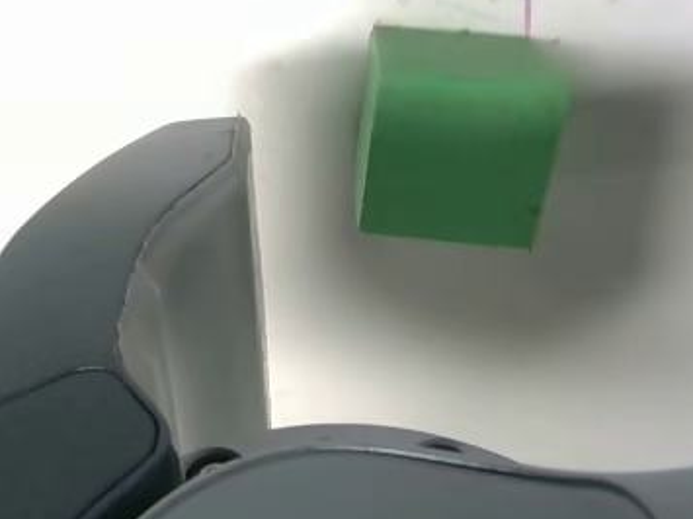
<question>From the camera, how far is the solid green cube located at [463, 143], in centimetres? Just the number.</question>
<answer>17.3</answer>
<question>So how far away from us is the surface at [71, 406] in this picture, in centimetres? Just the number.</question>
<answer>7.0</answer>
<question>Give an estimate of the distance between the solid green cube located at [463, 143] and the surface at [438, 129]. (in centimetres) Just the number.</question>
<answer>0.7</answer>
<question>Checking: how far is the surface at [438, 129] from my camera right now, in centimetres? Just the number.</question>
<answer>17.2</answer>
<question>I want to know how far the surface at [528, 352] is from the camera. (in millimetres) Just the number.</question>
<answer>247</answer>
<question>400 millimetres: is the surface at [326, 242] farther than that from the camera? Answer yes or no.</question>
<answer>no</answer>
